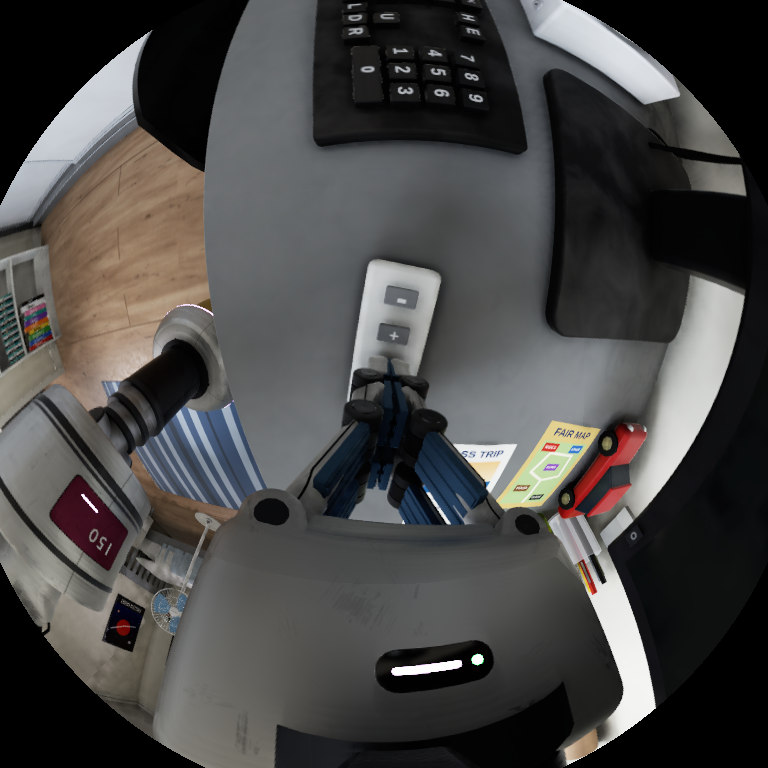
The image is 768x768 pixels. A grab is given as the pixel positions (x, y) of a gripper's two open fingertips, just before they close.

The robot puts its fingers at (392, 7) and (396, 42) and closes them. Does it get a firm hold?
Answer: Yes

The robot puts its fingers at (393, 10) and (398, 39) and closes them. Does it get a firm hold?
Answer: Yes

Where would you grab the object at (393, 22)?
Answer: [[389, 44], [393, 7]]

